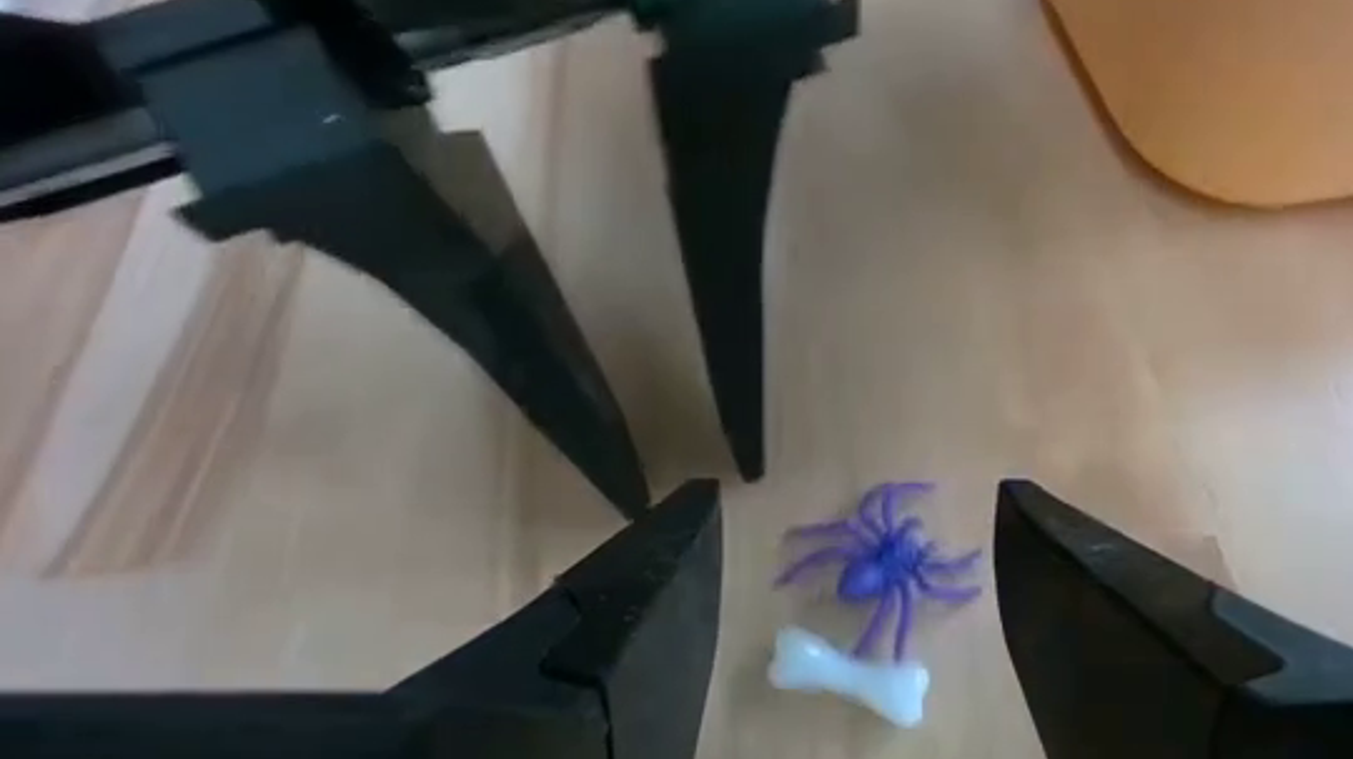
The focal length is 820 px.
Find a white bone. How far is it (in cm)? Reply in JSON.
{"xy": [810, 667], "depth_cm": 13.0}
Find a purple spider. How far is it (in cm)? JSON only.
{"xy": [893, 564], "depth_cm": 13.9}
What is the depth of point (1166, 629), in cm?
6.8
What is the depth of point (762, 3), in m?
0.102
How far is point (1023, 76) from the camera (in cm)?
20.6
